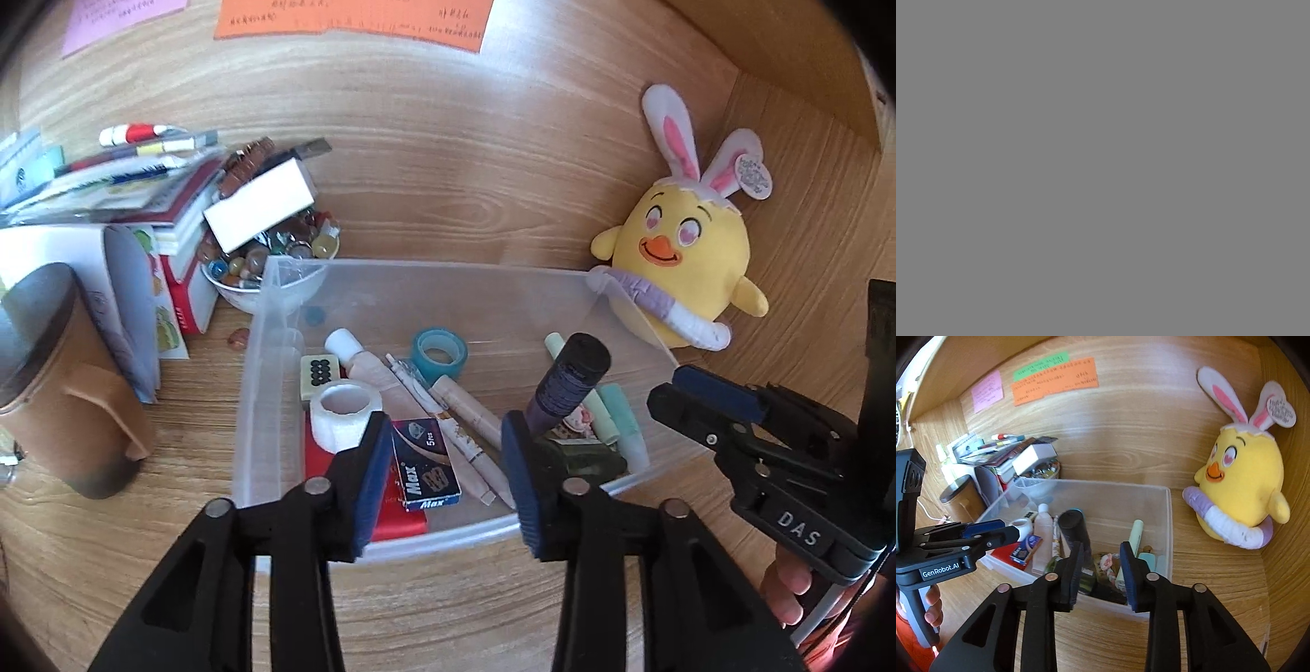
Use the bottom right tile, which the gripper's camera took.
camera range to the dark purple tube at [1074, 532] - 14.7 cm
the spot at [1211, 494] camera distance - 17.0 cm
the spot at [1100, 539] depth estimate - 24.3 cm
straight-line distance the dark purple tube at [1074, 532] to the spot at [1138, 389] - 25.0 cm
camera-to-spot at [1138, 389] distance - 21.4 cm
the spot at [1110, 446] depth (from camera) - 30.3 cm
3D dist the spot at [1211, 494] to the spot at [1133, 456] - 17.5 cm
additional distance the spot at [1028, 500] beyond the spot at [1101, 591] - 14.7 cm
